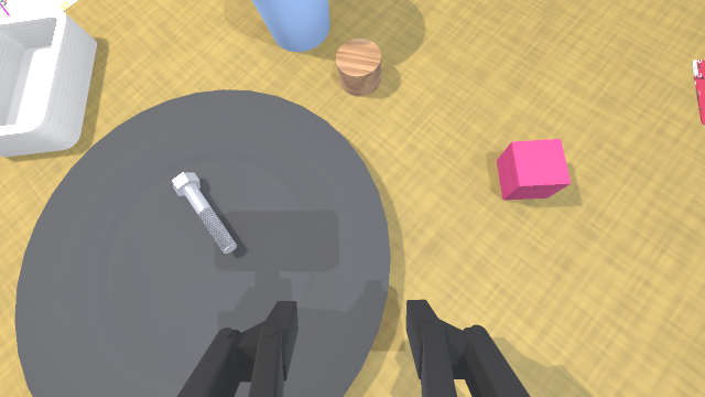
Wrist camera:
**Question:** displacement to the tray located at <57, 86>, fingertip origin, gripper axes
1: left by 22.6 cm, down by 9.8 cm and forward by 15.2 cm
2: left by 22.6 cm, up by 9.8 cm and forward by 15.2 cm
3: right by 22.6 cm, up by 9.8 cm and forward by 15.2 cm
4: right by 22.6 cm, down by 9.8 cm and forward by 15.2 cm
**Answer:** 2

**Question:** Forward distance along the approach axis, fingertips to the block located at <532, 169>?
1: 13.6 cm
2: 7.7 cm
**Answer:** 2

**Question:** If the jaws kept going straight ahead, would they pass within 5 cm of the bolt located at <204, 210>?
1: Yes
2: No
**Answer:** 2

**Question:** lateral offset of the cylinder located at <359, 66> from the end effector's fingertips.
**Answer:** right by 0.6 cm

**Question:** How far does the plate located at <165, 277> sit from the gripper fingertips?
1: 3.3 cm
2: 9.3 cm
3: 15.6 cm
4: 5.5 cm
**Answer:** 3

